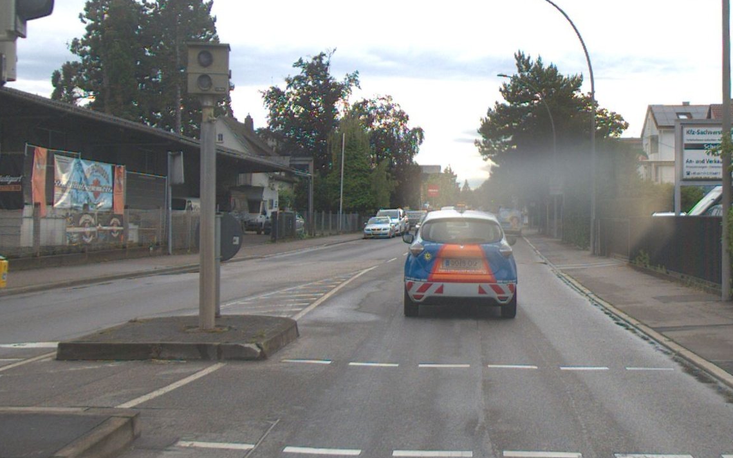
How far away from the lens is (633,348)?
40.6 ft

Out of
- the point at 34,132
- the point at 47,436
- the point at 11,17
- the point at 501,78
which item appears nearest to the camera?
the point at 47,436

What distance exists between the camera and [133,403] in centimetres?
851

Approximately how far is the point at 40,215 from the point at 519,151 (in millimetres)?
51597

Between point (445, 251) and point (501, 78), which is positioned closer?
point (445, 251)

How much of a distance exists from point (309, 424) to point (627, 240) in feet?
85.5

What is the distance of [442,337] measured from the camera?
1353 cm

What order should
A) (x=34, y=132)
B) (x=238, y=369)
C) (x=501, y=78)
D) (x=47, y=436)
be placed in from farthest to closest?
(x=501, y=78)
(x=34, y=132)
(x=238, y=369)
(x=47, y=436)

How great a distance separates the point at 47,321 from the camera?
15458mm

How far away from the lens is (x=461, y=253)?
14776mm

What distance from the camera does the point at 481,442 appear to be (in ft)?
23.4

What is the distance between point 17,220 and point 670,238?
16.4 m

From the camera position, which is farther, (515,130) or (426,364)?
(515,130)

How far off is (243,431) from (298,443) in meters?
0.50

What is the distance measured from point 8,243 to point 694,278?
17.2 meters

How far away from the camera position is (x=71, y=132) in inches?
1422

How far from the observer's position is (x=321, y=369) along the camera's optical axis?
10.3m

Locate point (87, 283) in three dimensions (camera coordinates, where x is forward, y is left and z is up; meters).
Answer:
(23.17, 6.01, -1.11)

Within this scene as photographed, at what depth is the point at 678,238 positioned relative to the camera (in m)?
22.7

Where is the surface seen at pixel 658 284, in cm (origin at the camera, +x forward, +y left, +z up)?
(2247, -643, -118)

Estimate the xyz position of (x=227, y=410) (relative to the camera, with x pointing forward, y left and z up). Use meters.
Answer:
(8.16, 1.06, -1.33)

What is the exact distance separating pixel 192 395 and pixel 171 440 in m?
1.84

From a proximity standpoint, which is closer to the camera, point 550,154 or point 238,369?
point 238,369
